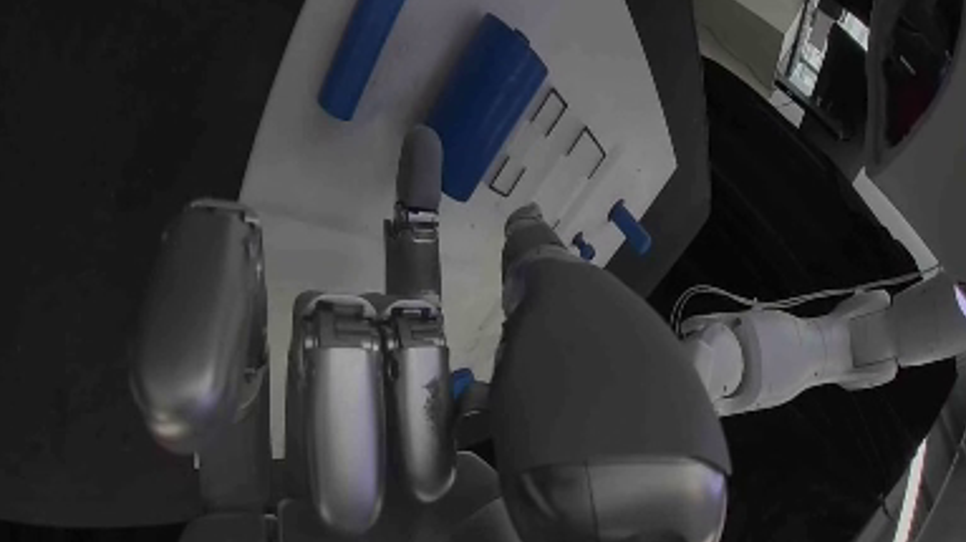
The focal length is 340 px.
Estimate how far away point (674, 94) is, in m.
0.258
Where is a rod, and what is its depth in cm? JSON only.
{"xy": [366, 34], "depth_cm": 10.2}
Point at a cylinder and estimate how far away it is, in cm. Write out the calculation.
Position in the image: (493, 99)
Opposite edges: (441, 87), (510, 130)
Size in pixels = √((510 − 441)² + (130 − 87)²) = 81 px
Physical size ≈ 3.1 cm
Depth = focal length × physical size / size in pixels = 340 × 3.1 / 81 = 13.0 cm
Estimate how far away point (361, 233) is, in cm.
17.0
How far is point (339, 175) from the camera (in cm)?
14.6
